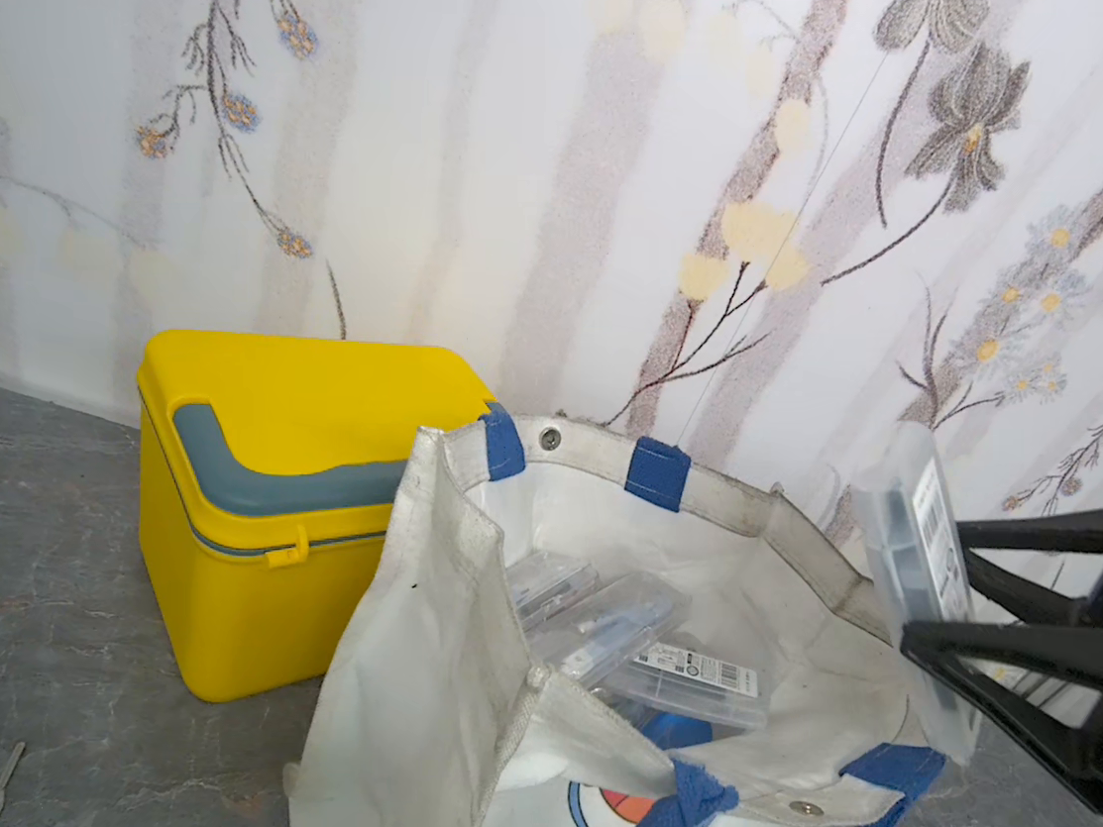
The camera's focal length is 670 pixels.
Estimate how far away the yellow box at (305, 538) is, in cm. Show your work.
Physical span: about 19.8 cm
Edges: (297, 680), (317, 340)
Apparent span = sqrt((317 - 297)^2 + (680 - 340)^2) = 341 px
Distance from the camera = focal length * physical span / apparent span = 670 * 19.8 / 341 = 38.9 cm
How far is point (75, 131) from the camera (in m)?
0.436
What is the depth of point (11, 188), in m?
0.449
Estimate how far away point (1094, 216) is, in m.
0.550
